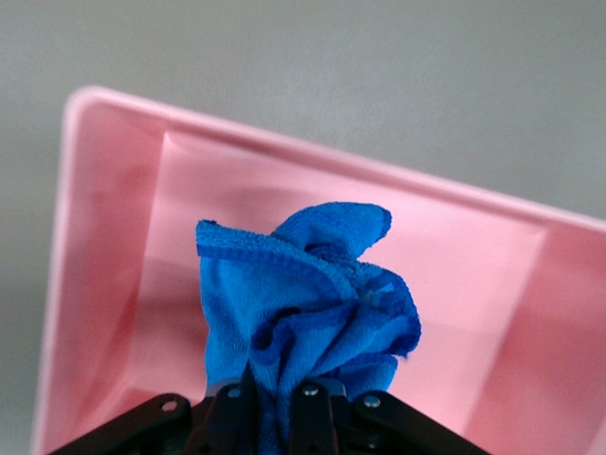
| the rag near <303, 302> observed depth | 151 mm. |
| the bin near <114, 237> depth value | 231 mm. |
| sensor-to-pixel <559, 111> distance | 263 mm. |
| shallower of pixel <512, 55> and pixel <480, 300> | Pixel <512, 55>. |
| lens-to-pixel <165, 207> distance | 272 mm. |
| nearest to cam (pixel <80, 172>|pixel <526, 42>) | Pixel <80, 172>. |
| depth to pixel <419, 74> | 253 mm. |
